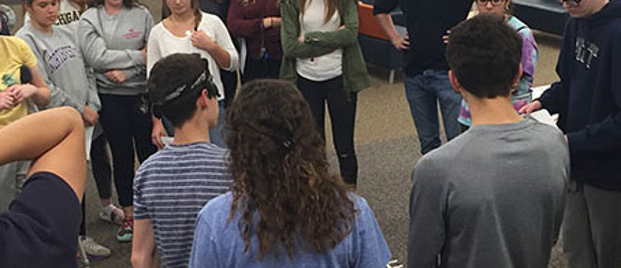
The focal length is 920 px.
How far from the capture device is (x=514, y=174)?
91.0 inches

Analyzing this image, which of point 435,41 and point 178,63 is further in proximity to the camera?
point 435,41

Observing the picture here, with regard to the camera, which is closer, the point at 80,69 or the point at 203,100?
the point at 203,100

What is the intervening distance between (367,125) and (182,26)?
2.64m

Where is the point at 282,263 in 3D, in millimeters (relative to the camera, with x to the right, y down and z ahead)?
(-63, 293, 2086)

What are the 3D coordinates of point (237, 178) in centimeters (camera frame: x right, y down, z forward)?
(-16, 10, 208)

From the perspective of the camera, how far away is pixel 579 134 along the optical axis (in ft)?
10.2

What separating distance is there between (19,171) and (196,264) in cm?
214

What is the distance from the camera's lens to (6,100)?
407cm

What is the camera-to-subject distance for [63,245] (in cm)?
175

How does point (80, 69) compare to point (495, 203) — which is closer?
point (495, 203)

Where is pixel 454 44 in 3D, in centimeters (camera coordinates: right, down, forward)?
(38, -24, 244)

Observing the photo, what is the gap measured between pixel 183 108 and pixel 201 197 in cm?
27

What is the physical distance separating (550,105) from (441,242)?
4.73ft

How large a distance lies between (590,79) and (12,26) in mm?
3829

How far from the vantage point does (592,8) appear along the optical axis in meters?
3.15

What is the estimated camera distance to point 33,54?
4.43m

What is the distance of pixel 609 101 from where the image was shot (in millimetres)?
3136

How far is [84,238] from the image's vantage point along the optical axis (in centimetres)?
502

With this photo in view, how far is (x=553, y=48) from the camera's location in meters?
9.20

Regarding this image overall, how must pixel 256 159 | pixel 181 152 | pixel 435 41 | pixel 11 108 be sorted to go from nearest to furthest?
pixel 256 159, pixel 181 152, pixel 11 108, pixel 435 41

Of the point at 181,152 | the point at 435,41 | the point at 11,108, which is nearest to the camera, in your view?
the point at 181,152

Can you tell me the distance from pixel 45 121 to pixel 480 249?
3.68 ft
